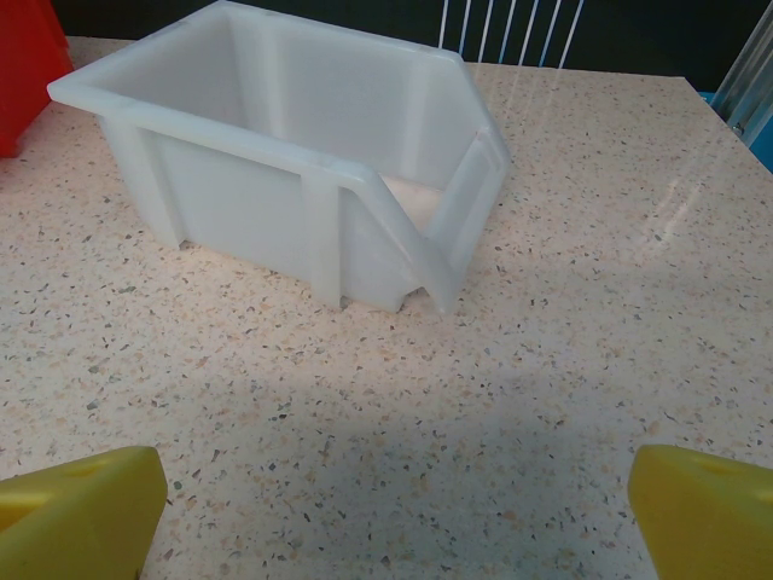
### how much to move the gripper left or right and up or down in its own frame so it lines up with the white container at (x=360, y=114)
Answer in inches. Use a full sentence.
It's 0.7 inches to the left and 1.8 inches up in the gripper's frame.

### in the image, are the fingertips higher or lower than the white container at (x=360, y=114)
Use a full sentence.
The fingertips are lower in the image.

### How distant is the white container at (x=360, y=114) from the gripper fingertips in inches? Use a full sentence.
The straight-line distance between the gripper tips and the white container is 8.9 inches.

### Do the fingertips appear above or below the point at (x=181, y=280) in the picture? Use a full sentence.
In the picture, the fingertips are below the point at (x=181, y=280).

